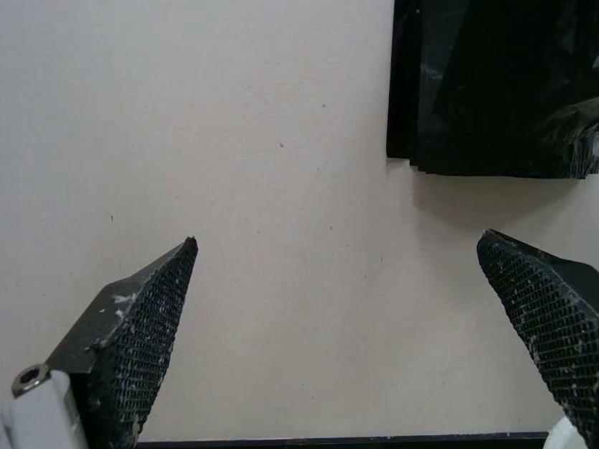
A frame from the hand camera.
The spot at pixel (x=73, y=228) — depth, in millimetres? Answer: Looks like 540 millimetres.
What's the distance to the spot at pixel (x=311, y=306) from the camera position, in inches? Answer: Estimated at 21.9 inches.
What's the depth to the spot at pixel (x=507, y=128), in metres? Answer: I'd estimate 0.395 metres.
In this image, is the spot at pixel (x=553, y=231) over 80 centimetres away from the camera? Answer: Nope.
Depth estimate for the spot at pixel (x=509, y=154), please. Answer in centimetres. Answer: About 43.0 centimetres.
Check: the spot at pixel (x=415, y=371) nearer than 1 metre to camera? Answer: Yep.
